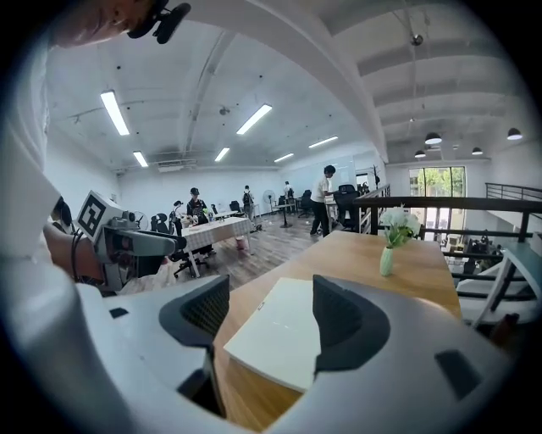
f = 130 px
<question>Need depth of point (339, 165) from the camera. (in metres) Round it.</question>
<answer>4.85 metres</answer>
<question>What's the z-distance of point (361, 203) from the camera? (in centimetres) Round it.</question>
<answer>93 centimetres</answer>
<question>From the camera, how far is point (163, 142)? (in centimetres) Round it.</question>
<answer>296 centimetres</answer>
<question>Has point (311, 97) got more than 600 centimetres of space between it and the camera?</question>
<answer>no</answer>
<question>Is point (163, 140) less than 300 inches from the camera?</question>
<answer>yes</answer>
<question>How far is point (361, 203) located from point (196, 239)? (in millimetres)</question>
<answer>2137 millimetres</answer>
